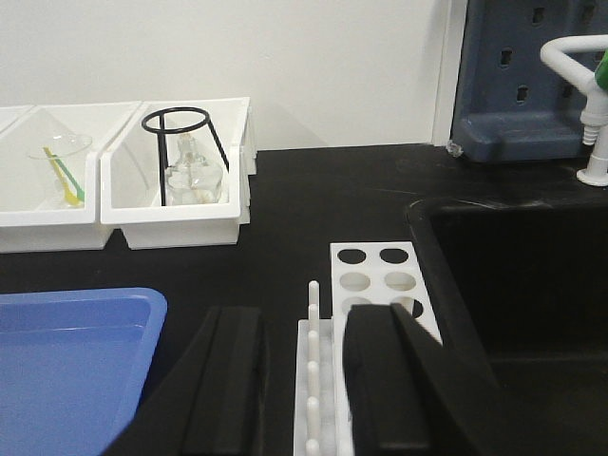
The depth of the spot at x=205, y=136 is 61.1 cm.
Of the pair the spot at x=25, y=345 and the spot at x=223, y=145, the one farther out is the spot at x=223, y=145.
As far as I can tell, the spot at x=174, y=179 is 58.1 cm from the camera.
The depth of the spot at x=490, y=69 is 69.5 cm.
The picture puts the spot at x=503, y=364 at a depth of 72.2 cm.
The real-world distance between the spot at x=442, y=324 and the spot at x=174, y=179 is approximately 35.1 cm.
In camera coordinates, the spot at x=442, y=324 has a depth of 44.8 cm.
